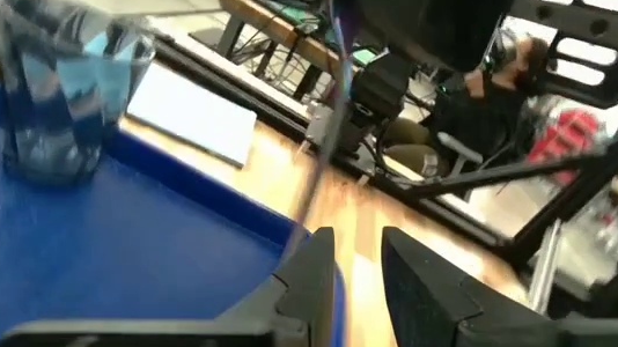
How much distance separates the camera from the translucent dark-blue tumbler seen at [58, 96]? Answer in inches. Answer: Approximately 9.8in.
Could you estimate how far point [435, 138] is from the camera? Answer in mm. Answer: Approximately 1938mm.
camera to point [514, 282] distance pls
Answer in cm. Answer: Approximately 58.3cm.
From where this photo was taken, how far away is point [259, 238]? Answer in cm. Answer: Approximately 36.1cm.
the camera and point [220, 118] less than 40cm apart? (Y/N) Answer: N.
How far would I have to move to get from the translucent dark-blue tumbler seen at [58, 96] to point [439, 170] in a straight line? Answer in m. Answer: Approximately 1.936m.
